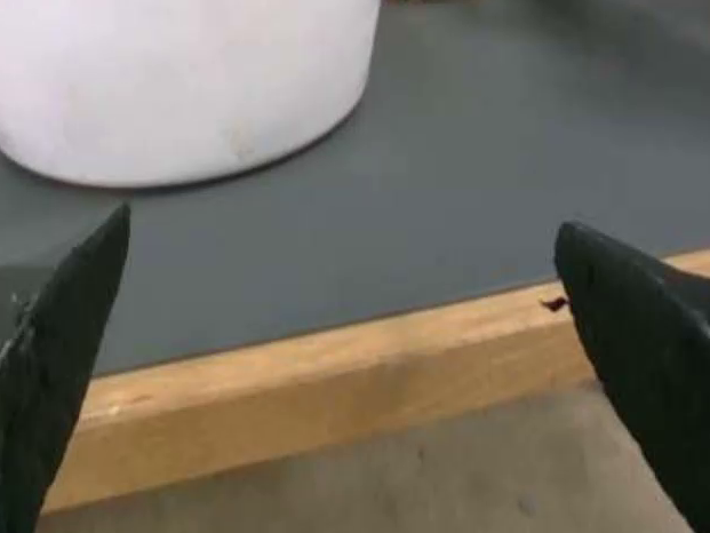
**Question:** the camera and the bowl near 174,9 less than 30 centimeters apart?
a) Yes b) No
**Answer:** a

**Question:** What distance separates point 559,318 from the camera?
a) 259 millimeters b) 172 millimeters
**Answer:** b

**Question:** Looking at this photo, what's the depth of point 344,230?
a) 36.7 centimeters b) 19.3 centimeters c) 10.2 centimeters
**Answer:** b

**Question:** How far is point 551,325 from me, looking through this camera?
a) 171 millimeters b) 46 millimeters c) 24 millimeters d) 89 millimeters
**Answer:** a

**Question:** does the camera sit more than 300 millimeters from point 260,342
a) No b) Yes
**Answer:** a

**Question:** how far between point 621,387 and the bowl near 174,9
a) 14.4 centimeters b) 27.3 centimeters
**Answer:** a

